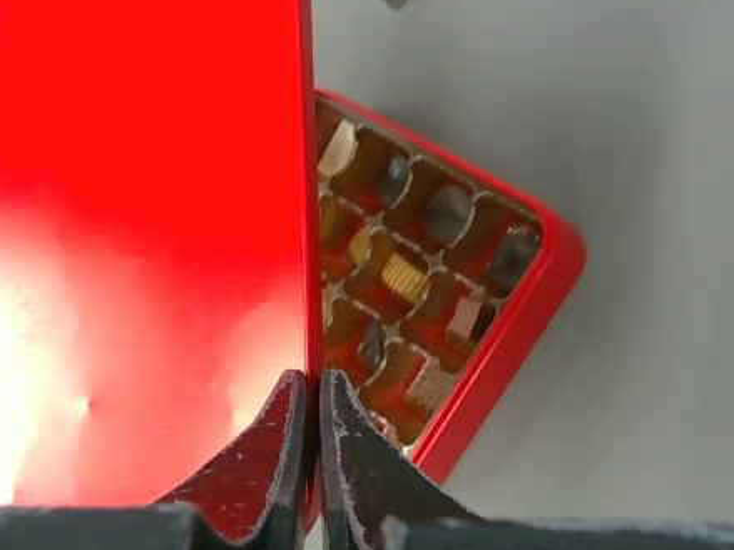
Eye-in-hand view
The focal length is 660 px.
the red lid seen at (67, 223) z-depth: 18.5 centimetres
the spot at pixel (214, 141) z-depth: 17.4 centimetres
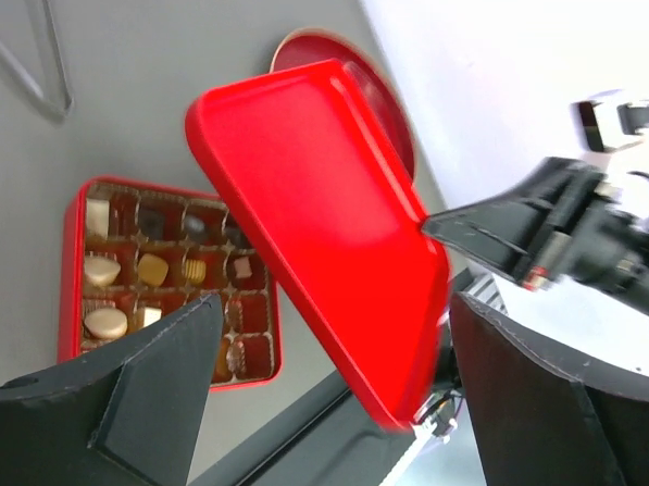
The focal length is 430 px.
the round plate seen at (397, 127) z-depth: 75.5 centimetres
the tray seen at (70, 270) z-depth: 33.6 centimetres
